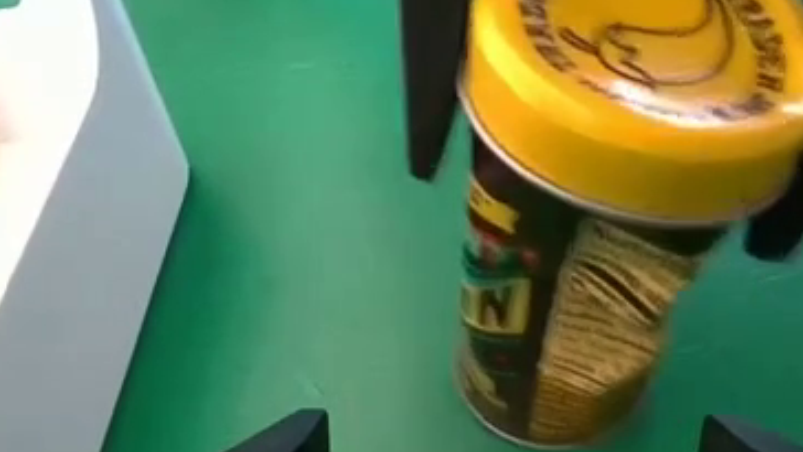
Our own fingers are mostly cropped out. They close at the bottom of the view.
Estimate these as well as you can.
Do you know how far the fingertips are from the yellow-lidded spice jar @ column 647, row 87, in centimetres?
5.5
